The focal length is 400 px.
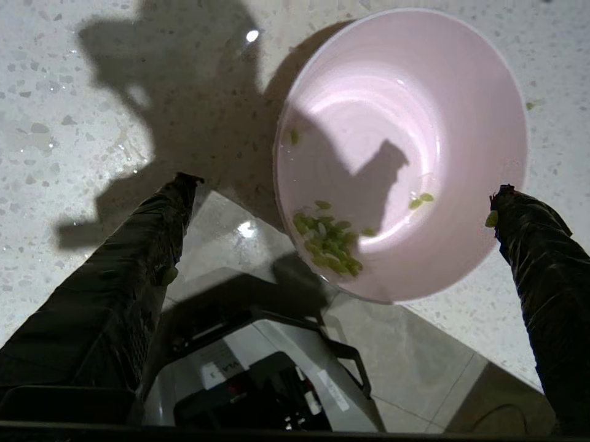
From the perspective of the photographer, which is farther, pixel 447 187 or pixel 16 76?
pixel 447 187

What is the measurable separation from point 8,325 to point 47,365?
0.507 feet

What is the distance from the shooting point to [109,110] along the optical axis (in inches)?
7.35

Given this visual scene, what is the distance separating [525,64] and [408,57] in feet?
0.382

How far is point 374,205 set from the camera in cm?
24.3

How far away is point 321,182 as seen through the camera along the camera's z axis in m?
0.228

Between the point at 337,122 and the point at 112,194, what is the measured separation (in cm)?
12.4

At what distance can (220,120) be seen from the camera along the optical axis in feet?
0.675

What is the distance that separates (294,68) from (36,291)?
168 millimetres

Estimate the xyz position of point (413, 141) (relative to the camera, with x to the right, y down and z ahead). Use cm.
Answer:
(7.2, -4.8, 24.2)

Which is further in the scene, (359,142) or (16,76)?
(359,142)

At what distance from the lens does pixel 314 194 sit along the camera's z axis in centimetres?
22.8

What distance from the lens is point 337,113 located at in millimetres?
227

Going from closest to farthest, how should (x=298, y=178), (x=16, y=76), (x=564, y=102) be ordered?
(x=16, y=76), (x=298, y=178), (x=564, y=102)

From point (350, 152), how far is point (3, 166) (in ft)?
0.560

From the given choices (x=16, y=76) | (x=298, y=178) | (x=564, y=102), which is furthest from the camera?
(x=564, y=102)

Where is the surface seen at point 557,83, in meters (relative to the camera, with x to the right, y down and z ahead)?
(0.190, -0.100, 0.285)

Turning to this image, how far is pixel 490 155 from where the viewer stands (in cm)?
22.2

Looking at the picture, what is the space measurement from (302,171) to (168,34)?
0.094 meters

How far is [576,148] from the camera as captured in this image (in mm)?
303

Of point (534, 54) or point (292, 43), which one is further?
point (534, 54)

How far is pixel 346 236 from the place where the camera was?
238mm

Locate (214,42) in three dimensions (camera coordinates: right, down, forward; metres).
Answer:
(-0.040, -0.088, 0.199)
